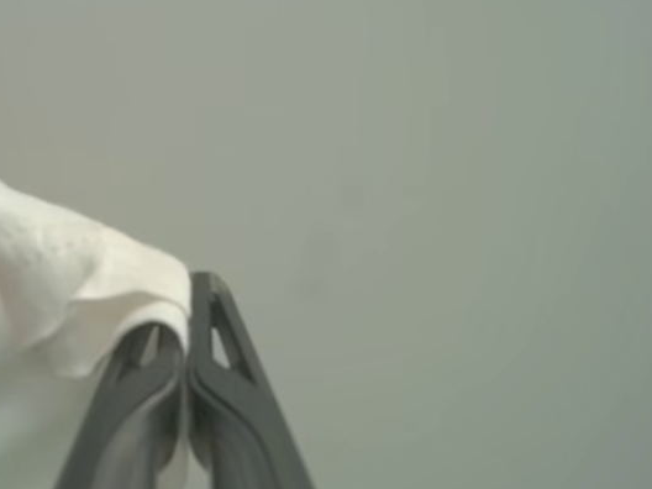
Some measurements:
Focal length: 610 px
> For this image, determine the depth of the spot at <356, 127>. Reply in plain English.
From the lens, the spot at <356, 127> is about 12.5 in away.
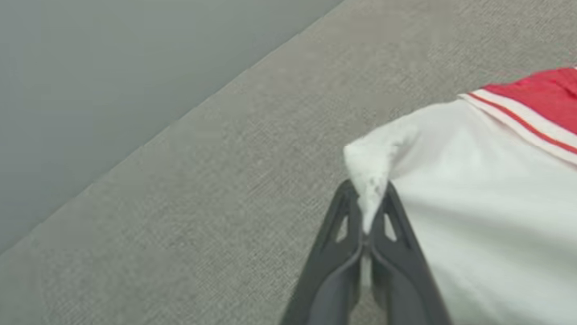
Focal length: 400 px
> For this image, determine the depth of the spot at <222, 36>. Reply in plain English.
From the lens, the spot at <222, 36> is about 21.0 in away.
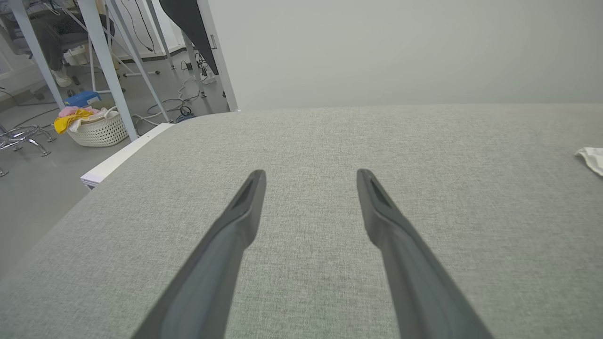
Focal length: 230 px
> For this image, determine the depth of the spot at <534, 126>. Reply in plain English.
From the lens, the spot at <534, 126> is about 11.3 in away.
